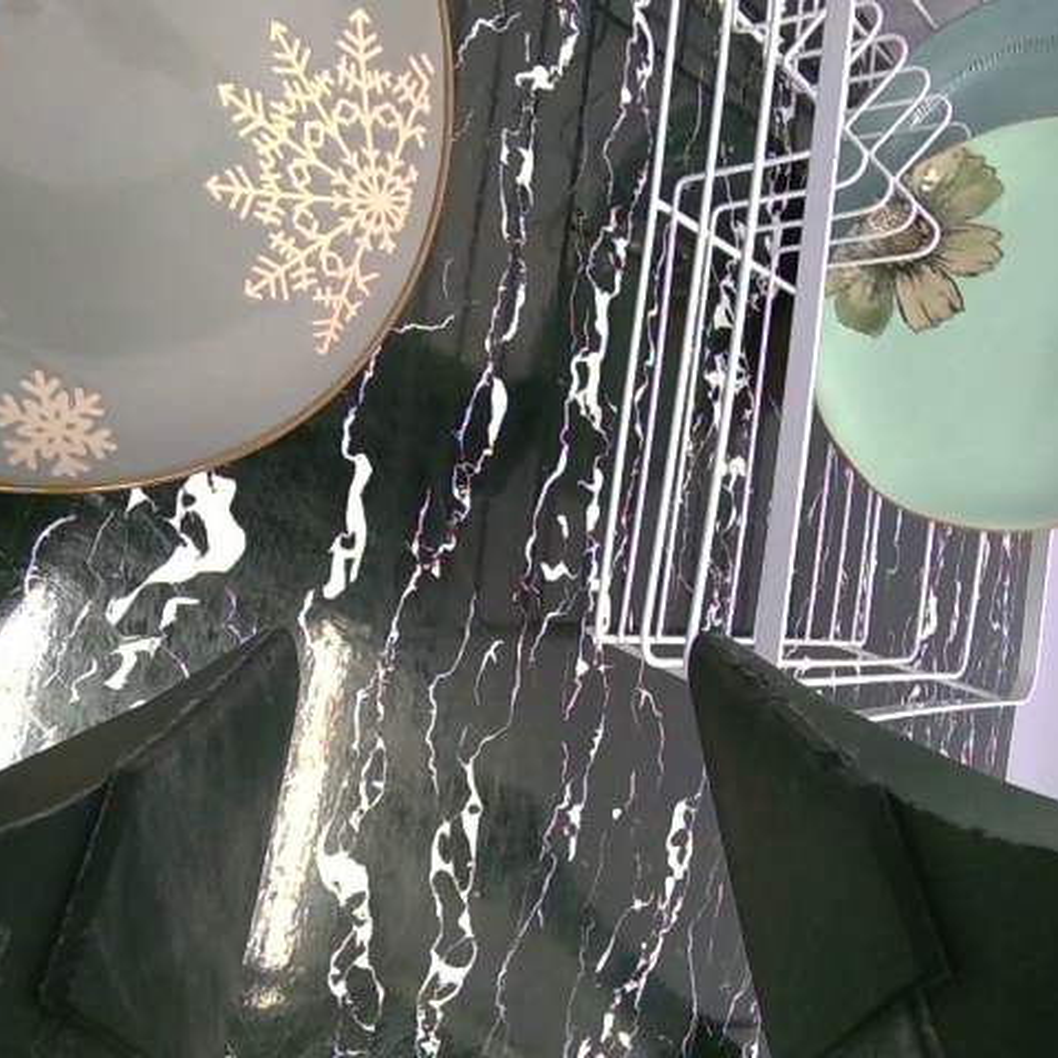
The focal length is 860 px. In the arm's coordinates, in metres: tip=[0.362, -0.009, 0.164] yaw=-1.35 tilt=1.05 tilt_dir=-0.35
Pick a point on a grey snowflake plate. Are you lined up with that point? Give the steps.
Grey snowflake plate: at (91, 221)
Going straight down, the gripper lands at: (153, 579)
Gap right in the picture ≈ -0.032 m
Gap up in the picture ≈ 0.091 m
Picture right, in the arm's axes = (cos(yaw), sin(yaw)) = (cos(-1.35), sin(-1.35)) = (0.219, -0.976)
Picture up, in the arm's axes = (-sin(yaw), cos(yaw)) = (0.976, 0.219)
Move = gap right · picture right + gap up · picture up = -0.032 · (0.219, -0.976) + 0.091 · (0.976, 0.219) = (0.082, 0.051) m
Goal = tip + move = (0.362, -0.009) + (0.082, 0.051) = (0.444, 0.042) m
Distance to move = √(0.082² + 0.051²) = 0.097 m
Lined up (within 0.02 m)? 0.097 ≥ 0.02, so no
